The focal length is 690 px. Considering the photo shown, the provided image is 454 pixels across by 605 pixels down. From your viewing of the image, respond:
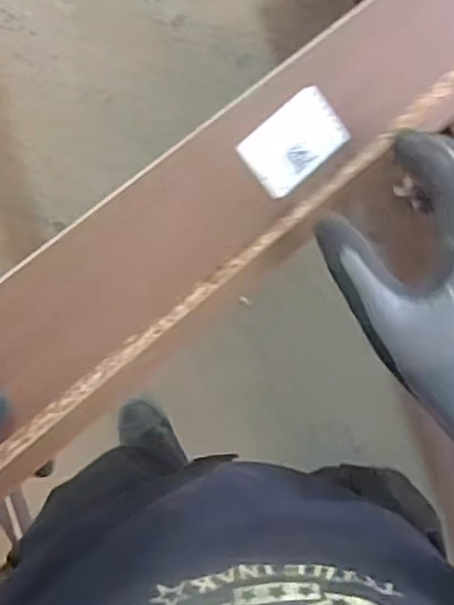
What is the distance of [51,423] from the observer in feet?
1.281

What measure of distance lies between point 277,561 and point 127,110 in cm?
124.9

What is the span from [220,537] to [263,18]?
1.365 m

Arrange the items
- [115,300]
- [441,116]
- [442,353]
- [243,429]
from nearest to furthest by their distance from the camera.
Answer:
[442,353]
[115,300]
[441,116]
[243,429]

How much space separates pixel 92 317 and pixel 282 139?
0.151 meters

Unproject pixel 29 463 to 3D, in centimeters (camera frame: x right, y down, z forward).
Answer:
(-10.8, 8.7, 39.2)

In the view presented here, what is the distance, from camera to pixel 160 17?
5.089 feet

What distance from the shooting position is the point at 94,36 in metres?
1.527

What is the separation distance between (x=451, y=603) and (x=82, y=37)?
145.1cm

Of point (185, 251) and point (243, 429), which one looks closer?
point (185, 251)

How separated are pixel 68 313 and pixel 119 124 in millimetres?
1178

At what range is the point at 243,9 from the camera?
5.069 ft

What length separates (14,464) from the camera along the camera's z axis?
0.389m

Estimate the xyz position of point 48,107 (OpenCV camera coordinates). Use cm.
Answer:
(-39.9, -43.6, 150.2)

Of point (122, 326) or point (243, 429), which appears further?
point (243, 429)

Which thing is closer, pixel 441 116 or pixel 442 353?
pixel 442 353

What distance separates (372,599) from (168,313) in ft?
0.580

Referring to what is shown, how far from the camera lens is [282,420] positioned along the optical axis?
57.97 inches

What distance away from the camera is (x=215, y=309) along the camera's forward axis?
144.8 cm

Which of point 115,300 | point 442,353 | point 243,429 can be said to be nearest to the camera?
point 442,353

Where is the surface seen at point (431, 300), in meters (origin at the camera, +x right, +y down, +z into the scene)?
(0.104, -0.002, 0.358)

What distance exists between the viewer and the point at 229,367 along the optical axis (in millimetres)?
1464

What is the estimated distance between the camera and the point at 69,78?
1506mm
